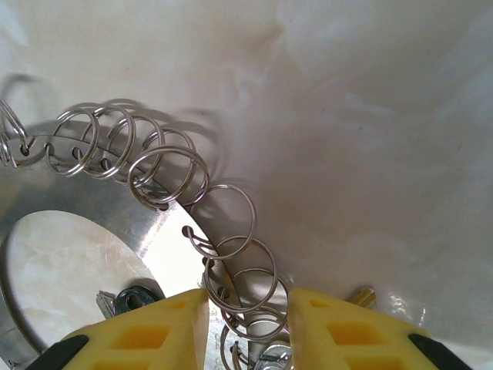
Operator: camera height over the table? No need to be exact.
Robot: Around 86 mm
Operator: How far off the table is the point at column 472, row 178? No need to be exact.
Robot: Around 0 mm
